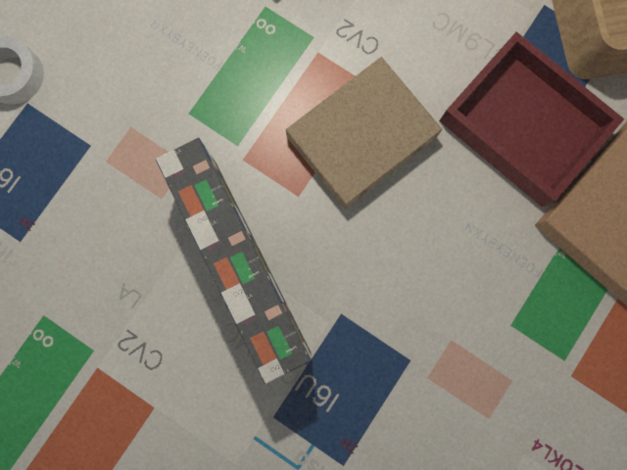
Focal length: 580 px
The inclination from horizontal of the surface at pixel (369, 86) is 0°.
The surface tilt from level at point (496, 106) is 0°.
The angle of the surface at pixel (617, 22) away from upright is 90°.
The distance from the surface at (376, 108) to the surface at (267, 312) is 0.19 metres.
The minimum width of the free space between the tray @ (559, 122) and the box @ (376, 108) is 0.01 metres.
